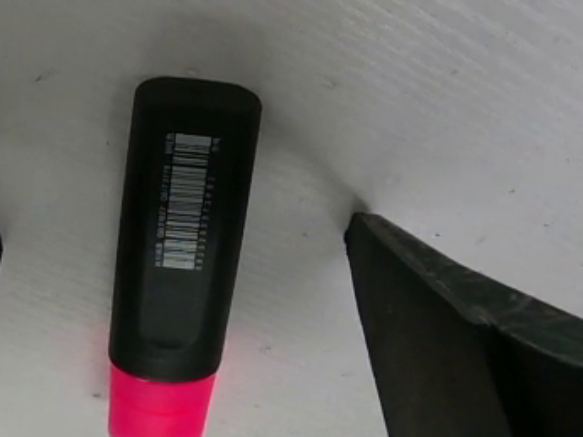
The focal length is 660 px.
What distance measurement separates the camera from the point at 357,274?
15.0cm

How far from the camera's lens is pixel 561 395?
7.0 centimetres

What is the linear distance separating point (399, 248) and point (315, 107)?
0.03 meters

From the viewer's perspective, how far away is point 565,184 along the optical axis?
0.492ft

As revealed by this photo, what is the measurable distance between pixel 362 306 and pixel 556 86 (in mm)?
59

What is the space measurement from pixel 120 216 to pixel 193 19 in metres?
0.04

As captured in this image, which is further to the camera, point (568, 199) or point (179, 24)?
point (568, 199)

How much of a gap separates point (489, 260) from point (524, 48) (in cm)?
5.5

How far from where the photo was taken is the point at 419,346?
110 millimetres

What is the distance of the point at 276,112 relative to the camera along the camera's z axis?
0.13m

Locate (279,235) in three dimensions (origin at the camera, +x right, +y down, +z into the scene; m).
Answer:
(-0.003, 0.004, 0.152)

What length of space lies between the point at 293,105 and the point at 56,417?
121mm

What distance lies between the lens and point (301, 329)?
174 mm

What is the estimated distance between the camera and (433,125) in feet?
0.45

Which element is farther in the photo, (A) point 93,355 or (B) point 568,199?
(A) point 93,355

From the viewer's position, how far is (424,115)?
0.14 metres

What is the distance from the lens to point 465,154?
14.2cm

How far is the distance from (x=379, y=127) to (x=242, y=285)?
0.171 ft

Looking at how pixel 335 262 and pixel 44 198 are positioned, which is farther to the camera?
pixel 335 262

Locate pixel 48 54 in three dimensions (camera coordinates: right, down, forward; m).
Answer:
(-0.045, -0.031, 0.117)

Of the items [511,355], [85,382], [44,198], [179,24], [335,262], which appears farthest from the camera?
[85,382]

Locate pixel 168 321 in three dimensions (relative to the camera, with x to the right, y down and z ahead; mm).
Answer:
(-27, 22, 145)

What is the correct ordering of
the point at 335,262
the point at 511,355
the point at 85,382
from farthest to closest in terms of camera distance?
the point at 85,382
the point at 335,262
the point at 511,355
